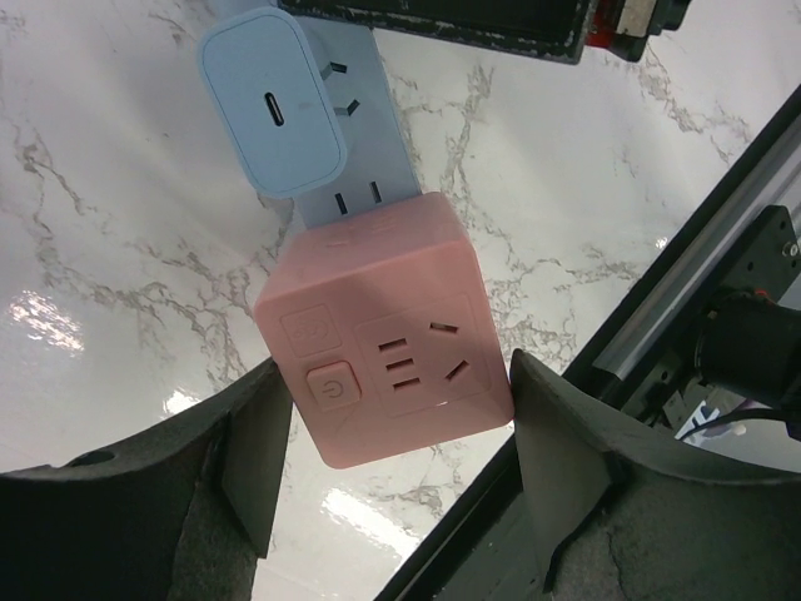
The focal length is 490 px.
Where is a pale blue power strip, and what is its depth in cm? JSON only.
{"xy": [298, 90], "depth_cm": 12.4}
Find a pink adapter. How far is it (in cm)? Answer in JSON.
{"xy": [373, 318], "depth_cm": 12.4}
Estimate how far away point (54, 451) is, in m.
0.179
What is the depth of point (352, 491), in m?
0.245
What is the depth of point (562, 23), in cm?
10.9
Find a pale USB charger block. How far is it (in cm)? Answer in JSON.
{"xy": [259, 71], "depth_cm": 12.0}
